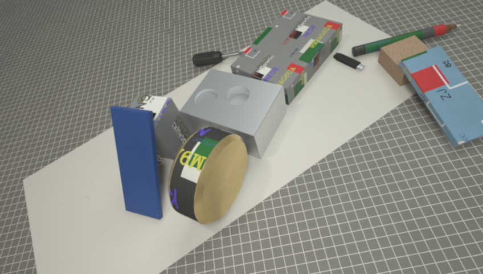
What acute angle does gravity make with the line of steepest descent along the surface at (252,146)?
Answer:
0 degrees
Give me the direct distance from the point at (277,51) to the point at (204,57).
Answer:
10.6 cm
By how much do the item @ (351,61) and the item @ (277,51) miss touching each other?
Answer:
0.6 cm
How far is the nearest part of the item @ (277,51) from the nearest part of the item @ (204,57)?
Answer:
1.3 cm
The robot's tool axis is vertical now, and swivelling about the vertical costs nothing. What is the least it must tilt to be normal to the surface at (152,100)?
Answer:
0 degrees
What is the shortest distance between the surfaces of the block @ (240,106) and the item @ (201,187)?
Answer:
0.8 cm
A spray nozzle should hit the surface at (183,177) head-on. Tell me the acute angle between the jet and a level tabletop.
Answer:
57 degrees
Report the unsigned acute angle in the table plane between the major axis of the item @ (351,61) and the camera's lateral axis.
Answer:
48 degrees
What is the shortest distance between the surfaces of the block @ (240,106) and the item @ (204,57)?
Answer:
5.4 cm
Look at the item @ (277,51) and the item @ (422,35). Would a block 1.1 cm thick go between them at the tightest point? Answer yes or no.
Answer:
Yes
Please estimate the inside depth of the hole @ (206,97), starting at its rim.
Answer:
0.4 cm
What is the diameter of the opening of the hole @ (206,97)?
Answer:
2.6 cm
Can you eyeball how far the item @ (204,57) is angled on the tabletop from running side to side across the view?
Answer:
1 degree
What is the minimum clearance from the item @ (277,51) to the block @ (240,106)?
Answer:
1.0 cm
